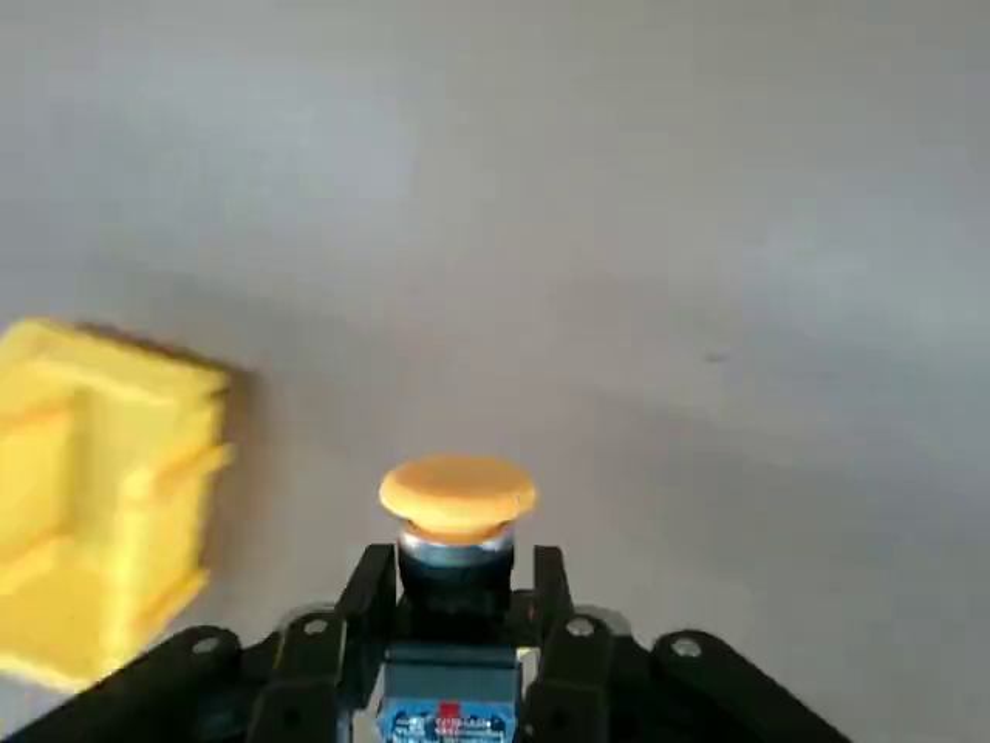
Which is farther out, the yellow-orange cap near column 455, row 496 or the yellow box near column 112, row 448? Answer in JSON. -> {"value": "yellow box"}
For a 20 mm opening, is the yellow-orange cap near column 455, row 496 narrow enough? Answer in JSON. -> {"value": false}
